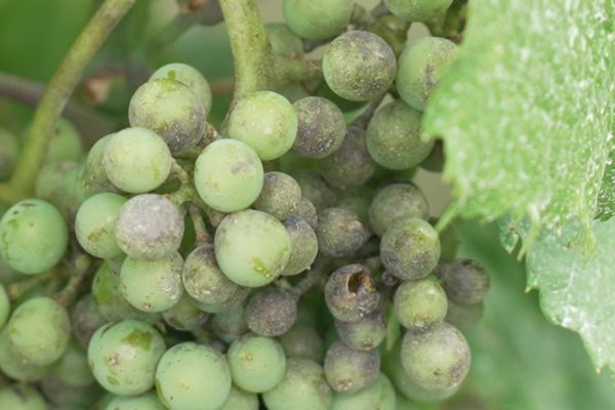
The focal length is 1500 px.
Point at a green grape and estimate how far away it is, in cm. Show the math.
Position in the image: (169, 112)
Edge pixels: (135, 91), (203, 133)
Apparent size = √((203 - 135)² + (133 - 91)²) = 80 px
True size ≈ 1.3 cm
Depth = focal length × true size / apparent size = 1500 × 1.3 / 80 = 24.4 cm
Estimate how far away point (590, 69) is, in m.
0.24
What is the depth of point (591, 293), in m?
0.28
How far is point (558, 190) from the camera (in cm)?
23.1
